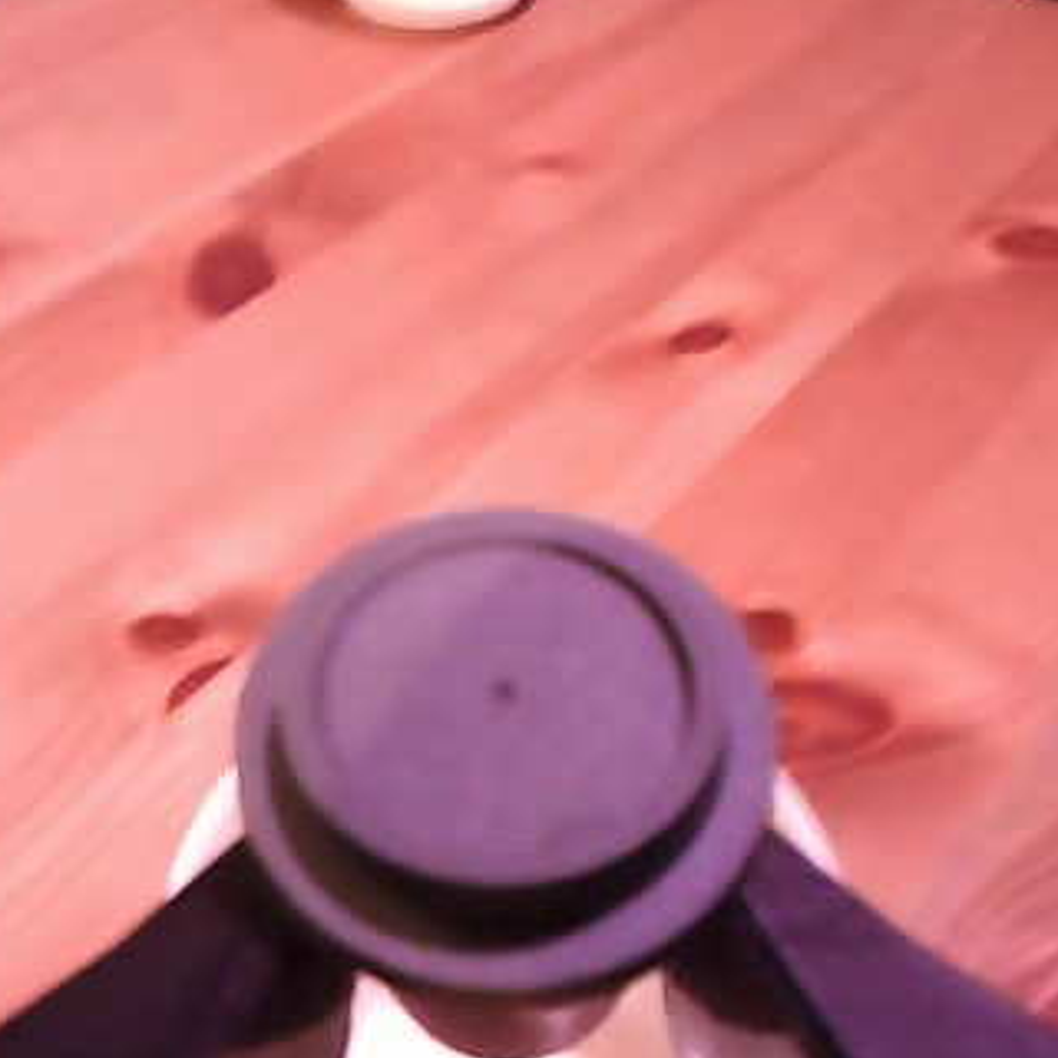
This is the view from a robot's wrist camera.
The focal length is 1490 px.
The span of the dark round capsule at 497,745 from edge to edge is 0.035 m.
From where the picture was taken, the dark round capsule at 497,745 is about 0.093 m away.
